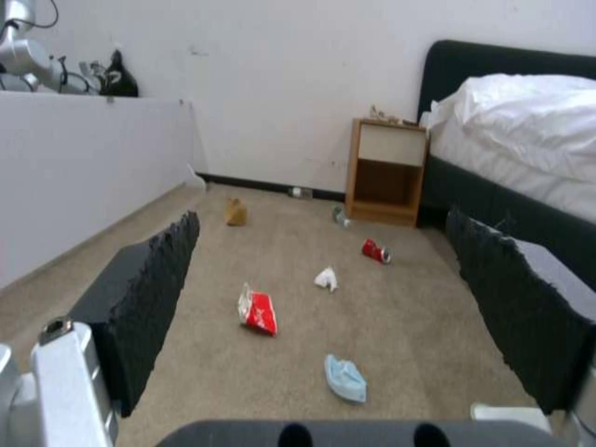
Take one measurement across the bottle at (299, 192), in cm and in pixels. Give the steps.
Actual size ≈ 16.6 cm
Endpoints: (288, 192), (312, 192)
Size in pixels = 312 - 288 = 24 px
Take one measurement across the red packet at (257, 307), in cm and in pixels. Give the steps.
Actual size ≈ 11.5 cm
Endpoints: (238, 300), (275, 315)
Size in pixels = √((275 - 238)² + (315 - 300)²) = 40 px
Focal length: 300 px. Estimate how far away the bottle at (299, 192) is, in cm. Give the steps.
Distance = focal length × actual size / size in pixels = 300 × 16.6 / 24 = 207.5 cm
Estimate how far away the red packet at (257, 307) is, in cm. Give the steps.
Distance = focal length × actual size / size in pixels = 300 × 11.5 / 40 = 86.2 cm
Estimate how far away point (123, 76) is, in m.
1.990
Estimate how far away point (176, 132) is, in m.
1.823
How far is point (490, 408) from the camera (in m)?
0.657
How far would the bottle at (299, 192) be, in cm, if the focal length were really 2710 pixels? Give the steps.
Distance = focal length × actual size / size in pixels = 2710 × 16.6 / 24 = 1874.4 cm
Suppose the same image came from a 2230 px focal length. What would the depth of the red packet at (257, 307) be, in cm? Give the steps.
Distance = focal length × actual size / size in pixels = 2230 × 11.5 / 40 = 641.1 cm
